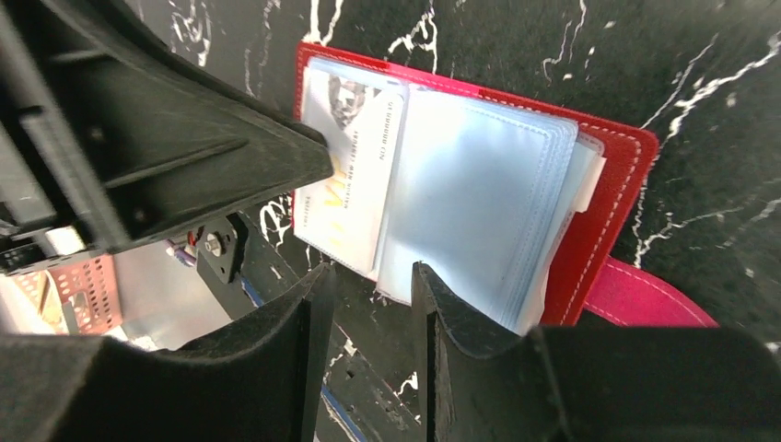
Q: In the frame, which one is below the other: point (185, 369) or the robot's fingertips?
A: point (185, 369)
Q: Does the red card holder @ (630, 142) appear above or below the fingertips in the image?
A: above
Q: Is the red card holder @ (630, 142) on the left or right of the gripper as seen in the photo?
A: right
